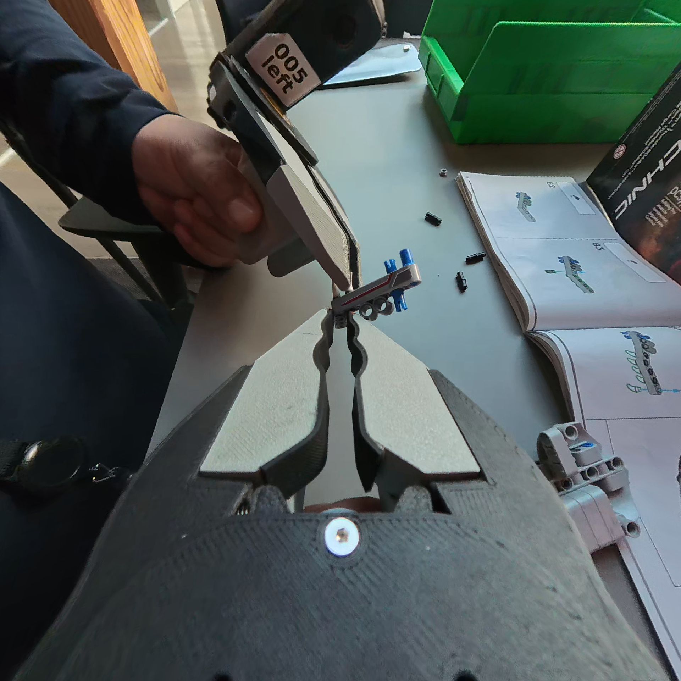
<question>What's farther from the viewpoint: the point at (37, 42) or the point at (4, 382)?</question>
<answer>the point at (37, 42)</answer>
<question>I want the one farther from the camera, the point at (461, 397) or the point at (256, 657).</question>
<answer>the point at (461, 397)</answer>
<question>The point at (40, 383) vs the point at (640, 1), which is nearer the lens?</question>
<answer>the point at (40, 383)</answer>
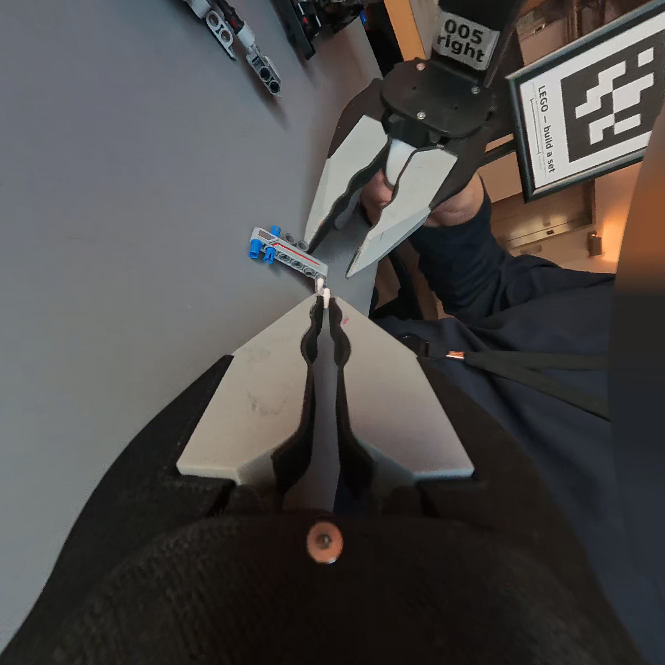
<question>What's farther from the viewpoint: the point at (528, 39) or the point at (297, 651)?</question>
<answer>the point at (528, 39)</answer>
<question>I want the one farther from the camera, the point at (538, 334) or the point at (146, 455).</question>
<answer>the point at (538, 334)</answer>
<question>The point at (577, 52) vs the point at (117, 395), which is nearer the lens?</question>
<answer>the point at (117, 395)</answer>
